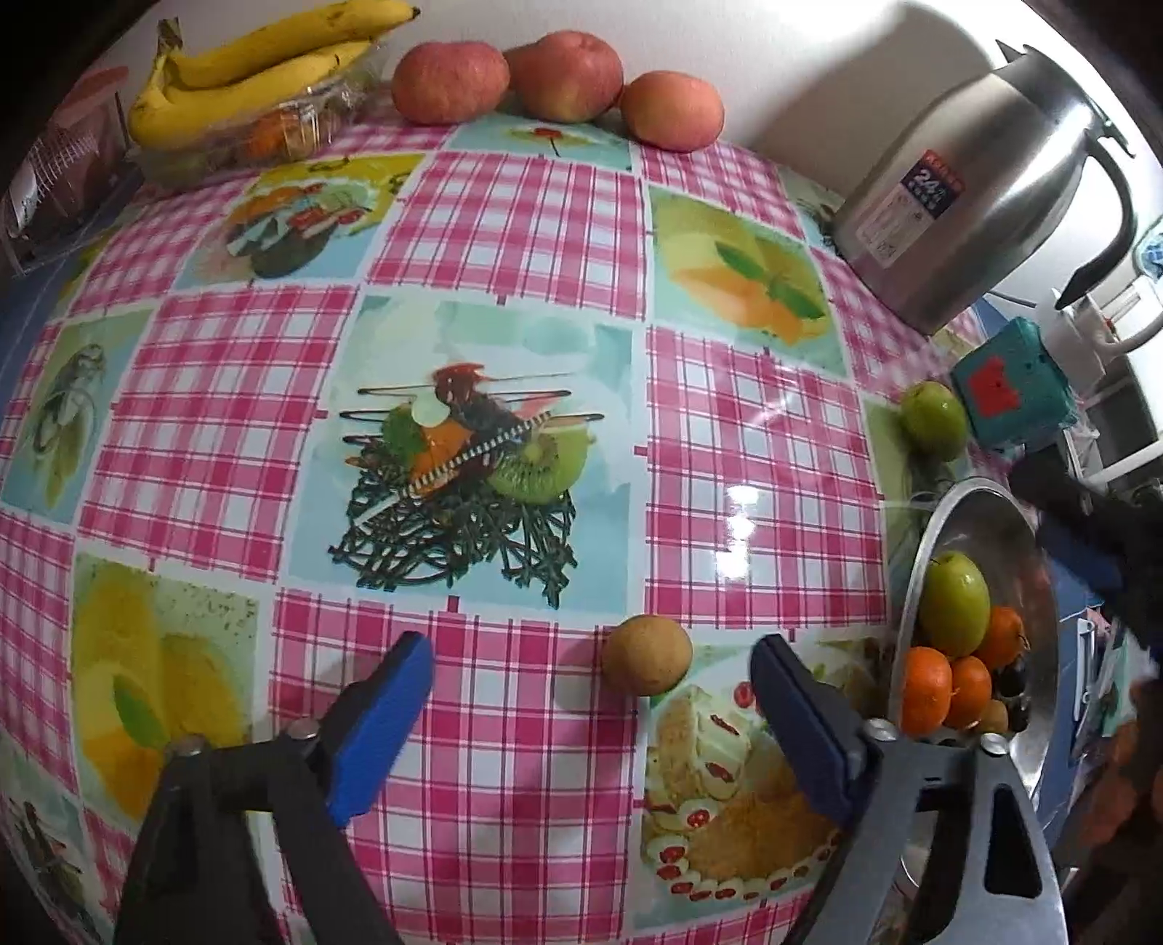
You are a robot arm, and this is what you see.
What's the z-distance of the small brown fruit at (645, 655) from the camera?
The camera is 12.1 centimeters from the small brown fruit at (645, 655).
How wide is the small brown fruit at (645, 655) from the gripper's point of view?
Something like 2.6 centimeters.
